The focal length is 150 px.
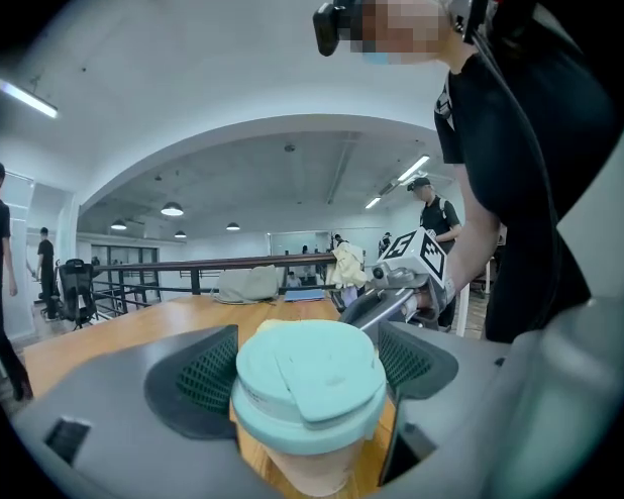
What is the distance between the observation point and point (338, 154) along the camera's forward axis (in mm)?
3332

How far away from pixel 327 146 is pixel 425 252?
12.306 feet

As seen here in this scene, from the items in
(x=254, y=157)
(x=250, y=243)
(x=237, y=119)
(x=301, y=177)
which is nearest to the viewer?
(x=237, y=119)

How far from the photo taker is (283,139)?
9.100 ft

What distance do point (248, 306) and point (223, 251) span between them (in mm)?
5697

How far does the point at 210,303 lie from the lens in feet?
2.352

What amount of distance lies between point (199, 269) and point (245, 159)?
3208 mm

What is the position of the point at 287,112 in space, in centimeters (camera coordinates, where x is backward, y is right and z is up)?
(-104.1, -21.4, 117.2)

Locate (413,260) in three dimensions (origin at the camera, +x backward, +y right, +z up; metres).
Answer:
(-0.164, 0.122, -0.013)

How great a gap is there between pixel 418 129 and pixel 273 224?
17.508 feet

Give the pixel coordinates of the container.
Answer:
(309, 381)

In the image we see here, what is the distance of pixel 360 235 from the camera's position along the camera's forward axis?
6078 millimetres

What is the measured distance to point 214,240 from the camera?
5.418 metres

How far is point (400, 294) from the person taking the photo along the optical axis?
16.2 cm

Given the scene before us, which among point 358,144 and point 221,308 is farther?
point 358,144

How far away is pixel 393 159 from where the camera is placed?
11.183 feet

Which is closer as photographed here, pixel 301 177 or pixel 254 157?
pixel 254 157

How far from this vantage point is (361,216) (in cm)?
613.6
